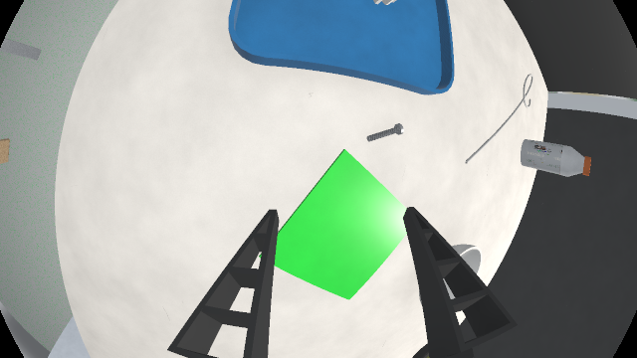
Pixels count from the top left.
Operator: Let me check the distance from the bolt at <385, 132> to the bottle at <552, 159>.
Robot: I get 33.0 centimetres.
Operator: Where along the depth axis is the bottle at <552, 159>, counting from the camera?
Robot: Roughly 19.6 centimetres.
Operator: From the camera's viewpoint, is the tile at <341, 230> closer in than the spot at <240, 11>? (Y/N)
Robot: N
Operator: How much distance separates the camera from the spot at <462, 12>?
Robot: Estimated at 17.0 centimetres.
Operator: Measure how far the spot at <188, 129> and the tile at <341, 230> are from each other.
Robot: 14.3 centimetres or so.
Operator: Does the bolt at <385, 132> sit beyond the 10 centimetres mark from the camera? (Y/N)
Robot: Y
